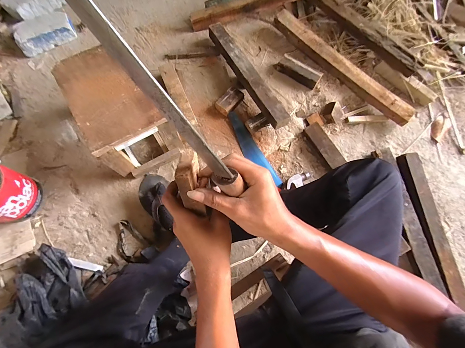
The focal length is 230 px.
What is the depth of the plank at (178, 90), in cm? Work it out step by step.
Edges: (166, 63), (193, 125)
Physical span ~ 23.8 cm
Span in the image = sqrt((193 - 166)**2 + (125 - 63)**2) = 68 px
Depth = focal length * physical span / span in the image = 230 * 23.8 / 68 = 80.5 cm
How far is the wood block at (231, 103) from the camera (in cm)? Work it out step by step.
Edges: (240, 89), (218, 111)
Physical span ~ 11.6 cm
Span in the image = sqrt((240 - 218)**2 + (111 - 89)**2) = 31 px
Depth = focal length * physical span / span in the image = 230 * 11.6 / 31 = 86.1 cm
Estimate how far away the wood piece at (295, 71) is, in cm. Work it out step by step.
Edges: (279, 61), (318, 82)
Physical span ~ 18.0 cm
Span in the image = sqrt((318 - 279)**2 + (82 - 61)**2) = 44 px
Depth = focal length * physical span / span in the image = 230 * 18.0 / 44 = 94.1 cm
